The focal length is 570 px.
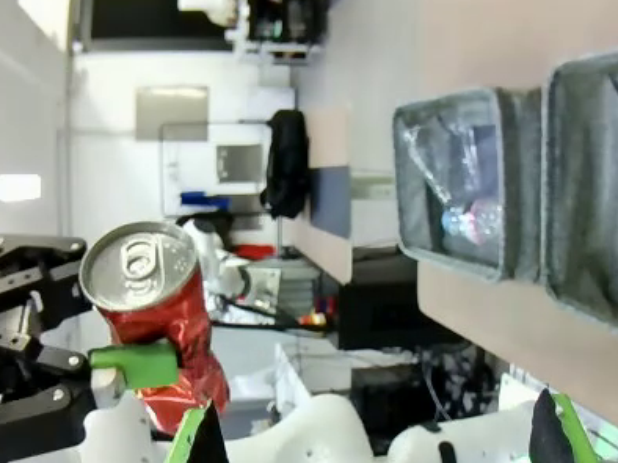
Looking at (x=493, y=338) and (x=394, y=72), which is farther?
(x=394, y=72)

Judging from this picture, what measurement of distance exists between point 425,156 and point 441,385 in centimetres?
230.6

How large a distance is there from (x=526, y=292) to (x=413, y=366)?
252.4 centimetres

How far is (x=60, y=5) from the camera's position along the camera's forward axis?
5047 millimetres

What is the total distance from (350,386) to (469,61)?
8.641 ft

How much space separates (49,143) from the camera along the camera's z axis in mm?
4679

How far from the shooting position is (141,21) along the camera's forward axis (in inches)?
213.36

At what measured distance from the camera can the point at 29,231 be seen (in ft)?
13.333

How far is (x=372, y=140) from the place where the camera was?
3598mm

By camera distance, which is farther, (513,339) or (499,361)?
(499,361)

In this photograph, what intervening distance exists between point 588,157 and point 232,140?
5.264 meters

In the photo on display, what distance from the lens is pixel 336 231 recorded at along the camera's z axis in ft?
6.666

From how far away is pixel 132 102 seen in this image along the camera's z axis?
17.724 feet

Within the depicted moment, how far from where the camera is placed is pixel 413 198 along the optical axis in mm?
852

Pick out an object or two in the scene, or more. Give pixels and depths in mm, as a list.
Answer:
- held can (152,314): 231 mm

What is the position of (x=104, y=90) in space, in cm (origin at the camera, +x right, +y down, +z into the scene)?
(-201.8, -140.3, 534.7)

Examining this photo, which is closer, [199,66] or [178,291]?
[178,291]

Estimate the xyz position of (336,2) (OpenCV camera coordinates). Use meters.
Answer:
(0.202, -1.775, 4.232)
